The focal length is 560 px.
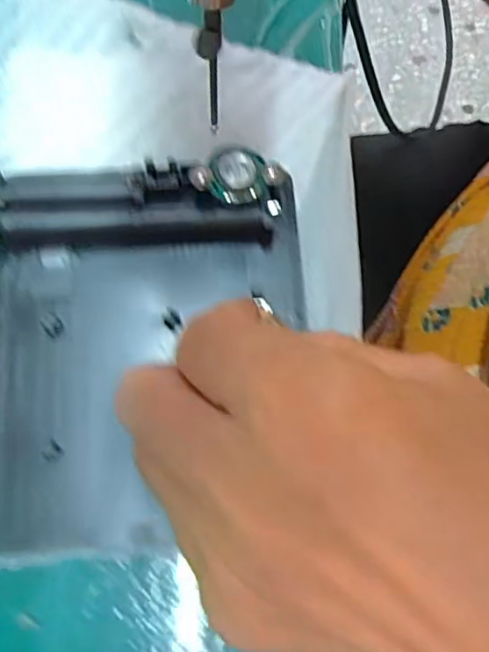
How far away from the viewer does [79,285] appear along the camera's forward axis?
0.20 m

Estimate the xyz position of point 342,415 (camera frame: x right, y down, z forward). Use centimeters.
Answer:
(1.9, 1.7, 10.6)

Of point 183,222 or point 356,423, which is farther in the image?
point 183,222

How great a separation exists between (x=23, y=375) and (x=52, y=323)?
20 mm

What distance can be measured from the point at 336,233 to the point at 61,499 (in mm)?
137

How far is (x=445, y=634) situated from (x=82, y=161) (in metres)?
0.19

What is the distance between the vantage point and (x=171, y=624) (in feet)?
0.58

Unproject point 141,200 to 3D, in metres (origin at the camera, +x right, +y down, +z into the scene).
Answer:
(-0.036, -0.044, 0.199)

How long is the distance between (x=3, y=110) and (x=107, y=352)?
0.335 feet

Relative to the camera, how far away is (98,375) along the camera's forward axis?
7.56 inches

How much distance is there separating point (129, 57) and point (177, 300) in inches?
3.83

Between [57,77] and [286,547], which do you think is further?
[57,77]

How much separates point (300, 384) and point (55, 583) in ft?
0.40

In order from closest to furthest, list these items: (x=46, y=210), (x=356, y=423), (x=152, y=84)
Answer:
(x=356, y=423) → (x=46, y=210) → (x=152, y=84)

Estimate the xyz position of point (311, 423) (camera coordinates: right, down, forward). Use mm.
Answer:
(13, 19, 106)

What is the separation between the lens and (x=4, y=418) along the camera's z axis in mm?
188

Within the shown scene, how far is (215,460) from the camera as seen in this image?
0.406ft

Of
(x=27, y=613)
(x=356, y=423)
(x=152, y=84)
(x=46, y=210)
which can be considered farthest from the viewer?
(x=152, y=84)

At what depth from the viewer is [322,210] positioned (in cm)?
21.8

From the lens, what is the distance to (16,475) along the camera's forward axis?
182 mm

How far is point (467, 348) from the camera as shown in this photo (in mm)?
271

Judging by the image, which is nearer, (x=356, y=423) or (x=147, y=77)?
(x=356, y=423)

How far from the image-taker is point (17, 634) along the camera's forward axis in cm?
17.3
